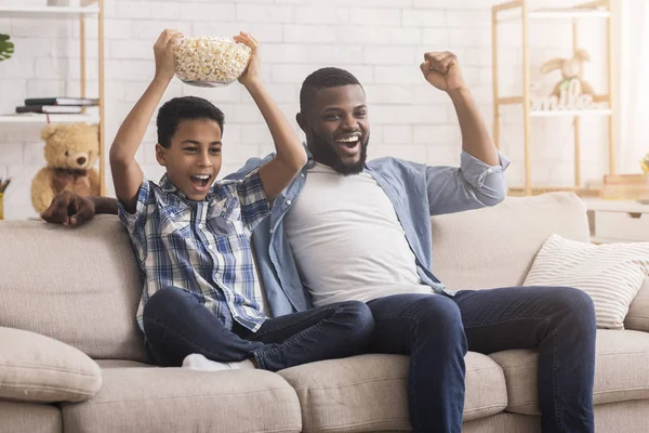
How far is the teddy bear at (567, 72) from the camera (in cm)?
437.1
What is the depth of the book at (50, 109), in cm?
372.5
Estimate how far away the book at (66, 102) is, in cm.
372.5
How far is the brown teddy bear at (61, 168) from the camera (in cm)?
368.9
